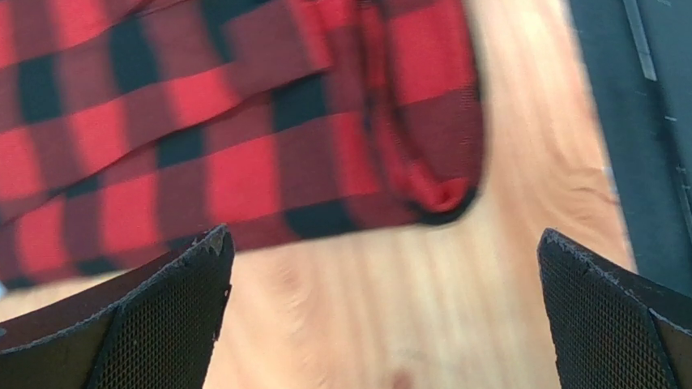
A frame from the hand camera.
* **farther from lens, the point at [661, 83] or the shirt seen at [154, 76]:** the shirt seen at [154, 76]
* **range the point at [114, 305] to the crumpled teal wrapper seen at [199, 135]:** no crumpled teal wrapper in view
